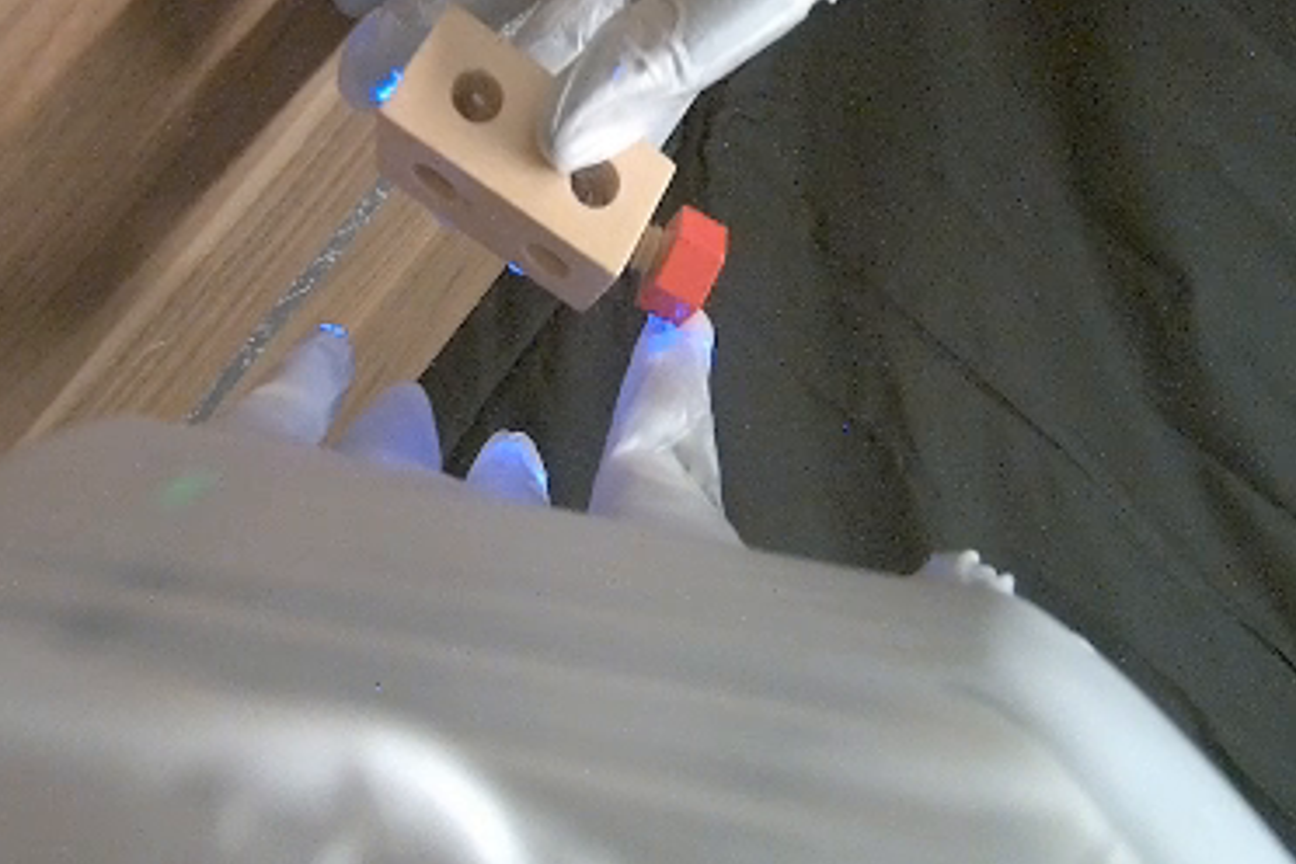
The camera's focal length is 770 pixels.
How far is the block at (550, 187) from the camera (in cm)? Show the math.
Actual size: about 6.0 cm
Edges: (404, 80), (634, 249)
Size in the image = sqrt((634 - 404)^2 + (249 - 80)^2) = 285 px
Depth = focal length * actual size / size in the image = 770 * 6.0 / 285 = 16.2 cm
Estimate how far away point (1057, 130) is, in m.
0.662
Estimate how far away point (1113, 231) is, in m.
0.646
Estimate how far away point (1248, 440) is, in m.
0.616
